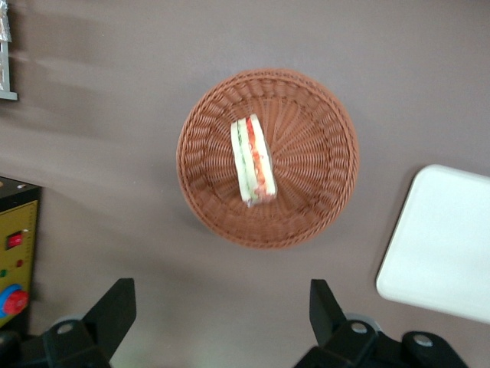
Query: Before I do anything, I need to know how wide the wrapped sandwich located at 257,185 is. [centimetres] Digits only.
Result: 5.2
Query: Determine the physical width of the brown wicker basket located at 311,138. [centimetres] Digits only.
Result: 29.0
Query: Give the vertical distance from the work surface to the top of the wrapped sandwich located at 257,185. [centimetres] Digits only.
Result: 13.1
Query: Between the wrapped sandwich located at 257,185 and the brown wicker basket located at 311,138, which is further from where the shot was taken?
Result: brown wicker basket
